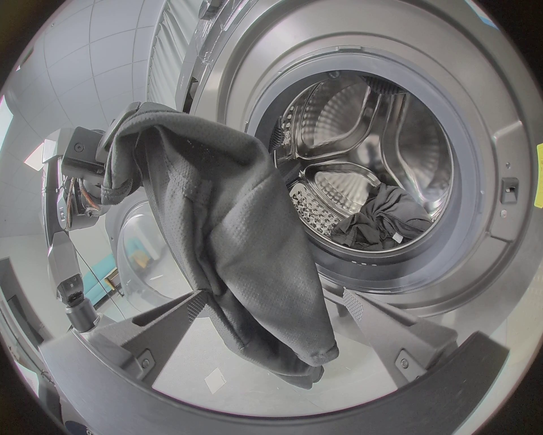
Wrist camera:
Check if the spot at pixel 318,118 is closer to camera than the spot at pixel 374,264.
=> no
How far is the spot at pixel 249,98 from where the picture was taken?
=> roughly 165 mm
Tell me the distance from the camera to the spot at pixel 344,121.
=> roughly 328 mm
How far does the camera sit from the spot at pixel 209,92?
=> roughly 188 mm
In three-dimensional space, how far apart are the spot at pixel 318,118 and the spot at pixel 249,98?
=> roughly 307 mm
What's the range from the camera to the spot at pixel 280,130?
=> roughly 227 mm
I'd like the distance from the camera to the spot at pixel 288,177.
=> roughly 458 mm
